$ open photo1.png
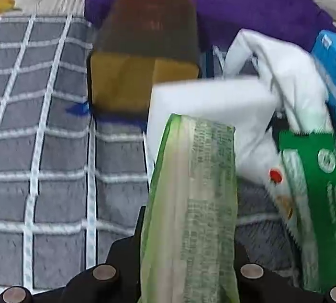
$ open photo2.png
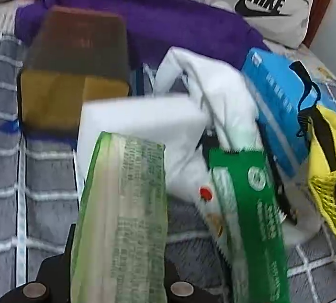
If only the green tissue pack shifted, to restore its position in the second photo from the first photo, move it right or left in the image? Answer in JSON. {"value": "left"}
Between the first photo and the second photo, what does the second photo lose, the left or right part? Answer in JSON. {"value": "left"}
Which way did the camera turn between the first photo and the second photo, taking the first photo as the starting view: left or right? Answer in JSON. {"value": "right"}
